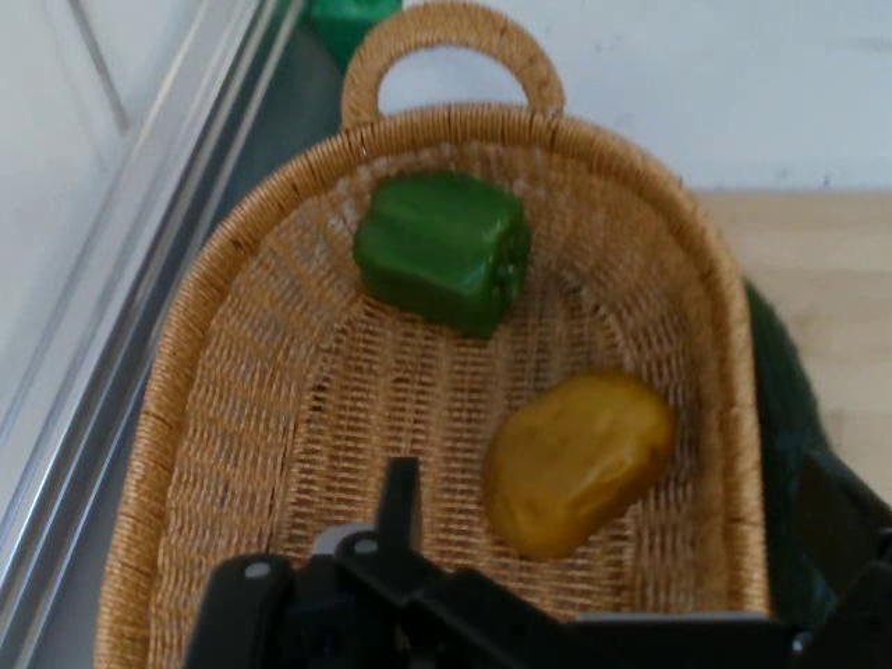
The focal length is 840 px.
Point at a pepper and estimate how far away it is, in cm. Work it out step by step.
Location: (442, 248)
Endpoints: (363, 214), (524, 277)
Span in pixels = sqrt((524 - 363)**2 + (277 - 214)**2) = 173 px
True span ~ 8.6 cm
Depth = focal length * true span / span in pixels = 840 * 8.6 / 173 = 41.8 cm
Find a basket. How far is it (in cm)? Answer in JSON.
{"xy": [222, 417], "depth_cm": 41.9}
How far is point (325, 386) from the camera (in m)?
0.442
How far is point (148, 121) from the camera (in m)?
0.563
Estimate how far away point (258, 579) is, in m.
0.120
